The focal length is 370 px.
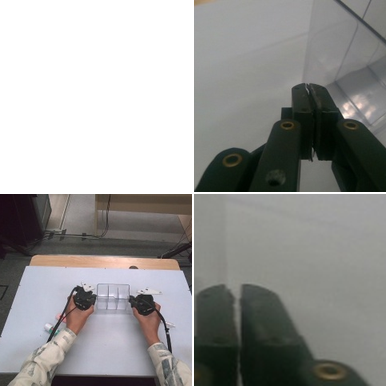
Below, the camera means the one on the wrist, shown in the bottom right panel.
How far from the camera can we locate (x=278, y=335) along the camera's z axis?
0.082 m

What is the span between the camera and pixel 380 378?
0.458 ft

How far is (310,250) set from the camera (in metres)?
0.176

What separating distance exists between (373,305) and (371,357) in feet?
0.081

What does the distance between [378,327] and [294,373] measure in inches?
3.26

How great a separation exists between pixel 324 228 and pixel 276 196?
0.032m

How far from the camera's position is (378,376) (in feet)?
0.459

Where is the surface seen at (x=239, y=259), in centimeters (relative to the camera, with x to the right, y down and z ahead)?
(-2.3, -1.4, 16.8)

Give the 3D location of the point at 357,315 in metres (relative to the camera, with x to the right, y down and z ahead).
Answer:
(0.026, 0.010, 0.156)

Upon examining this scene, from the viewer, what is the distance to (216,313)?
0.090m

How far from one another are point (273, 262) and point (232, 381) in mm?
95

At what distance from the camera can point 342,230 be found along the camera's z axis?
0.611ft

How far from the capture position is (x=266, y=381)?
0.258 feet

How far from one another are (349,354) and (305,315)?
2.3 centimetres

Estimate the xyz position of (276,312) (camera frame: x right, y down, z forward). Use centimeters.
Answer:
(-0.4, 0.5, 9.3)

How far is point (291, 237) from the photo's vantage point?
0.180 meters

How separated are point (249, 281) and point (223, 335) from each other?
0.264 ft

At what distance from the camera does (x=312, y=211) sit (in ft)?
0.632
